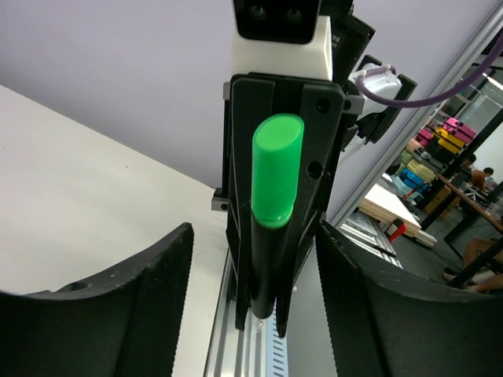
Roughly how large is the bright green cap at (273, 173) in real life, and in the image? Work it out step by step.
Physical size ≈ 4.2 cm
Endpoints: (268, 227), (280, 113)
Apparent size = √((280 - 268)² + (227 - 113)²) = 115 px
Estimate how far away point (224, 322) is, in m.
0.485
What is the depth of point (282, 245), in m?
0.129
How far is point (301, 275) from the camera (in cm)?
69.9
